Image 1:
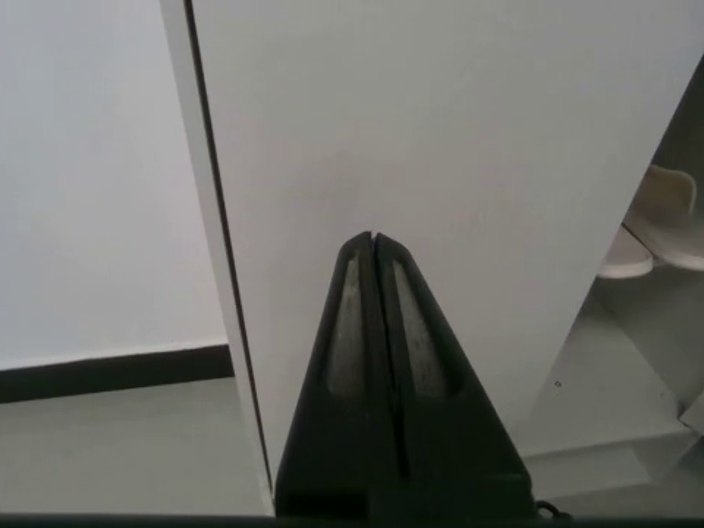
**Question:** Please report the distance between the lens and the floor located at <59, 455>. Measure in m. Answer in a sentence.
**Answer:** The camera depth at the floor located at <59, 455> is 0.604 metres.

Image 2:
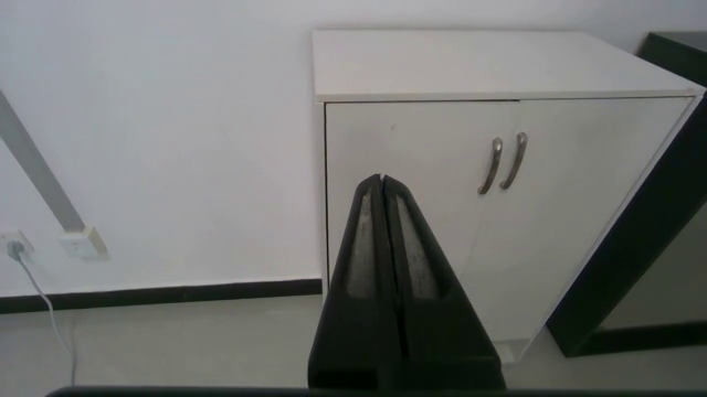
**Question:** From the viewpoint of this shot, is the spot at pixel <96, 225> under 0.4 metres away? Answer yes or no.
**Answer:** no

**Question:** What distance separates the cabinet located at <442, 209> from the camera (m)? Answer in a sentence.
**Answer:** The cabinet located at <442, 209> appears at a camera distance of 0.522 metres.

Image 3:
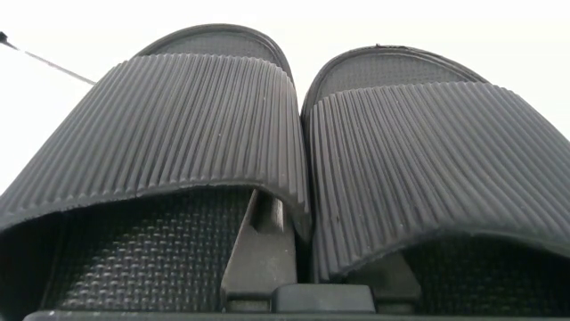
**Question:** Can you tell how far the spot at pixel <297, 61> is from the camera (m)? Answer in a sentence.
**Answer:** Judging by eye, the spot at pixel <297, 61> is 0.328 metres from the camera.

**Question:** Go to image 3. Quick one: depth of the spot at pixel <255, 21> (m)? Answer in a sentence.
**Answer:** The z-distance from the camera to the spot at pixel <255, 21> is 0.376 metres.

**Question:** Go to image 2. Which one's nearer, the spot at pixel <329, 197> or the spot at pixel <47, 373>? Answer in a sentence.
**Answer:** Comparing the spot at pixel <329, 197> with the spot at pixel <47, 373>, the nearer to the camera is the spot at pixel <329, 197>.

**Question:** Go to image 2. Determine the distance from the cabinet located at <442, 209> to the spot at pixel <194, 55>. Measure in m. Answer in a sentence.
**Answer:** The cabinet located at <442, 209> and the spot at pixel <194, 55> sit about 0.487 metres from each other.

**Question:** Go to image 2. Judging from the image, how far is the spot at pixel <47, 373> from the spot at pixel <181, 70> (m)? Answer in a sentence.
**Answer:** The estimated distance from the spot at pixel <181, 70> to the spot at pixel <47, 373> is 0.842 metres.

